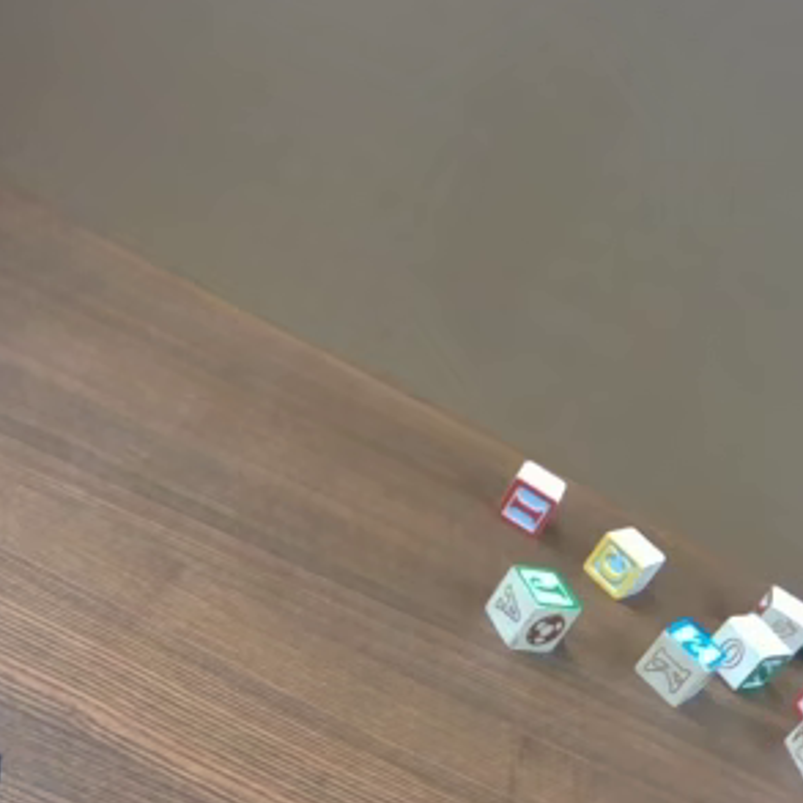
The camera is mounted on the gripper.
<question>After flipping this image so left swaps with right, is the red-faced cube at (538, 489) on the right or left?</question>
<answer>left</answer>
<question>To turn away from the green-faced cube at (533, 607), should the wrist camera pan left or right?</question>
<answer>left</answer>
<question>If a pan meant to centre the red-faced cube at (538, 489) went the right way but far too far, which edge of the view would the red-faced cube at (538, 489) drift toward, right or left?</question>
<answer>left</answer>
